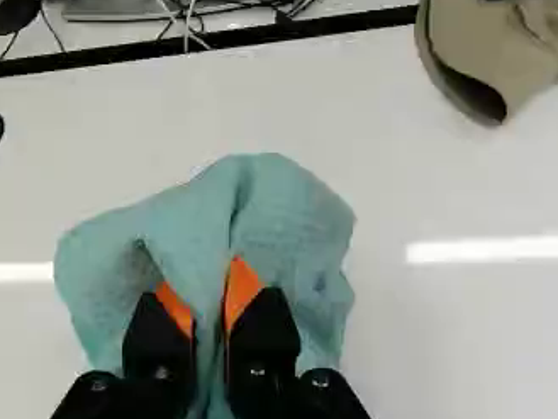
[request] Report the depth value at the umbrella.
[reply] I can't see the umbrella here.
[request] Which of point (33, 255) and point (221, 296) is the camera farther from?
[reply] Point (33, 255), by depth.
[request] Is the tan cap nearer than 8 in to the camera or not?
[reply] No.
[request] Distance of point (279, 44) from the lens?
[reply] Maybe 19.2 in.
